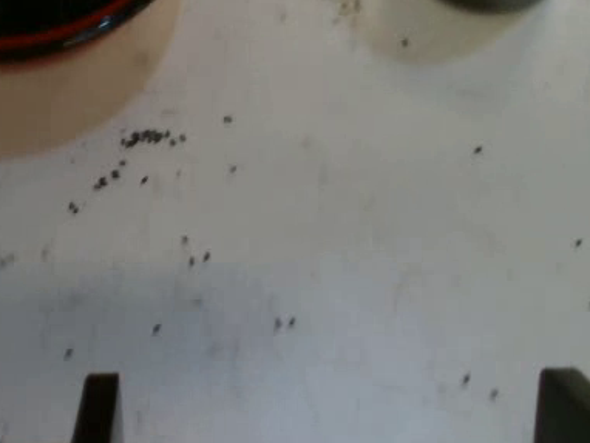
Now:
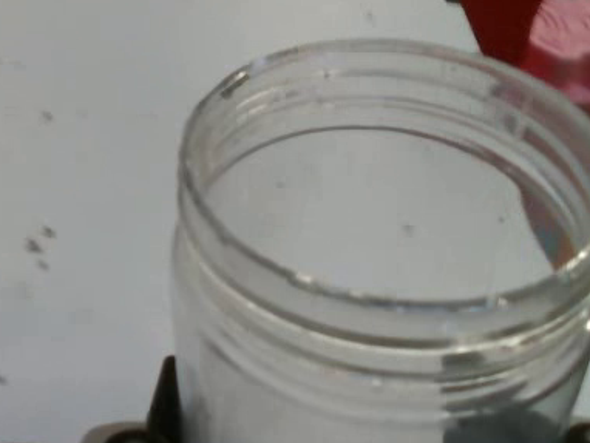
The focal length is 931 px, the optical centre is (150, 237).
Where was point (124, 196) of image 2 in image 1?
out of view
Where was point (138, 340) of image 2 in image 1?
out of view
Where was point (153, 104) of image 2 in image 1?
out of view
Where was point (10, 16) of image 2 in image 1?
out of view
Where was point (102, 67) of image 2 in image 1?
out of view
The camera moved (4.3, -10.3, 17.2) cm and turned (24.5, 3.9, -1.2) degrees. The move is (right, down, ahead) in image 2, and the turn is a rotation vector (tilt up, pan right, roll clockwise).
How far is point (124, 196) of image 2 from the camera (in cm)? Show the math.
In image 1: out of view, so can't triangulate
Depth ≈ 43.6 cm
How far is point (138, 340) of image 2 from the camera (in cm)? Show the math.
In image 1: out of view, so can't triangulate
Depth ≈ 37.5 cm
